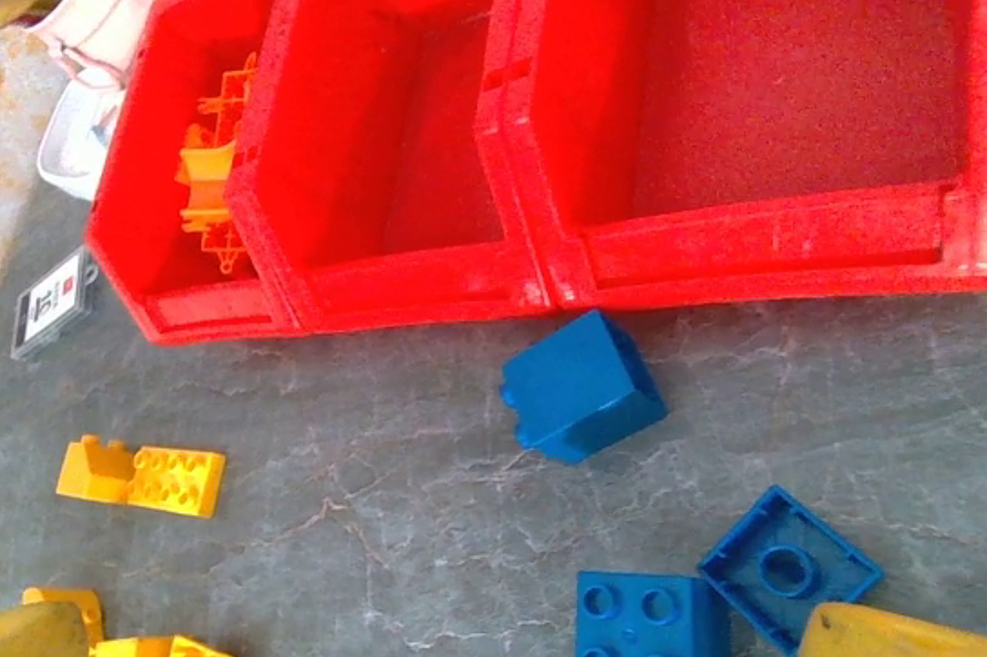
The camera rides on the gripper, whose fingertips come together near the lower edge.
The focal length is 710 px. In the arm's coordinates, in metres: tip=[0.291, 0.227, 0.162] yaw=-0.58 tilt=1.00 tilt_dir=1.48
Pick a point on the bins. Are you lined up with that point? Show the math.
Bins: at (728, 242)
Going straight down, the gripper lands at: (711, 648)
Gap right in the picture ≈ 0.023 m
Gap up in the picture ≈ 0.106 m
Picture right, in the arm's axes = (cos(yaw), sin(yaw)) = (cos(-0.58), sin(-0.58)) = (0.836, -0.548)
Picture up, in the arm's axes = (-sin(yaw), cos(yaw)) = (0.548, 0.836)
Move = gap right × picture right + gap up × picture up = 0.023 × (0.836, -0.548) + 0.106 × (0.548, 0.836) = (0.077, 0.076) m
New position = tip + move = (0.291, 0.227) + (0.077, 0.076) = (0.368, 0.303) m
Distance to move = √(0.077² + 0.076²) = 0.108 m
Lined up (within 0.02 m)? 0.108 ≥ 0.02, so no
